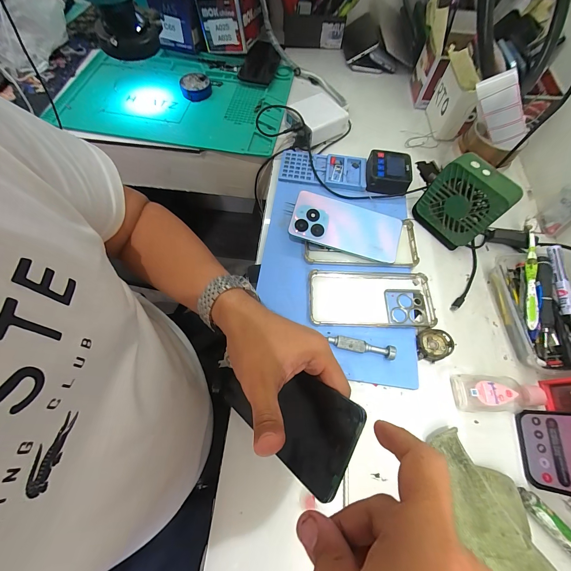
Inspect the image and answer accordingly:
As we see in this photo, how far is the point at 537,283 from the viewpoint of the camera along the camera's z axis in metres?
0.37

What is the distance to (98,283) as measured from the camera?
0.23 meters

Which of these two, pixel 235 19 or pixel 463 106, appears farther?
pixel 235 19

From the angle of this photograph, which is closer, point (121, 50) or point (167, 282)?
point (167, 282)

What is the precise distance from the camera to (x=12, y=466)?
16.8cm

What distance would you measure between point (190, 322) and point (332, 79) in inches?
25.78

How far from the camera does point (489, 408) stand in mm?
321

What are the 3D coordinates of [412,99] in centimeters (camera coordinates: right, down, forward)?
(27.2, -40.0, 58.2)

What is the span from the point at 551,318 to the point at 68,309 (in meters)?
0.53

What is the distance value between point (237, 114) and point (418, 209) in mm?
402

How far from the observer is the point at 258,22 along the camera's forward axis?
614 millimetres

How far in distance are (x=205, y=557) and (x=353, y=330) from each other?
0.28 meters

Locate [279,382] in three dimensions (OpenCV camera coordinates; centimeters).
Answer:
(-0.5, 8.0, 22.4)

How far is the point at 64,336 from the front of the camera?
19.3cm

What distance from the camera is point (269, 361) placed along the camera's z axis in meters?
0.23

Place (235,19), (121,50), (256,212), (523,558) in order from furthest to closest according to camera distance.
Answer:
(256,212) → (235,19) → (121,50) → (523,558)

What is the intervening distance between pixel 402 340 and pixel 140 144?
575mm

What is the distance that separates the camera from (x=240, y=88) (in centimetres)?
58.8

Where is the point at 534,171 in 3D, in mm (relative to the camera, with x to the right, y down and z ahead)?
(457, -210, 497)

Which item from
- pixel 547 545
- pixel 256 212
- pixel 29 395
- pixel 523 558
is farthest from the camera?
pixel 256 212

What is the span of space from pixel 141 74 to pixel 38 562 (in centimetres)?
79.0

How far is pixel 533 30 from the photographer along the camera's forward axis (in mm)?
468
